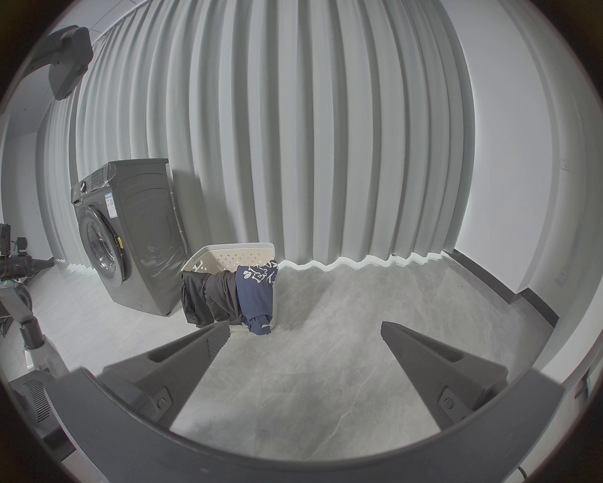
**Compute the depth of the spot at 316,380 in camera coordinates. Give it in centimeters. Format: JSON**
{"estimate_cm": 49.3}

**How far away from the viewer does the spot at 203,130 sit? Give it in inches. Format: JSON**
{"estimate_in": 31.1}

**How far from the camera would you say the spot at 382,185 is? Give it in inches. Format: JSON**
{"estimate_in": 39.5}

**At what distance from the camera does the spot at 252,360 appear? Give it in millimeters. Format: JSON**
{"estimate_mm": 564}

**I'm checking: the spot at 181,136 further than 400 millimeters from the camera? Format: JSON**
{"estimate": true}

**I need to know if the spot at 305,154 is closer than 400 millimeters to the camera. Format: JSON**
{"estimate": false}

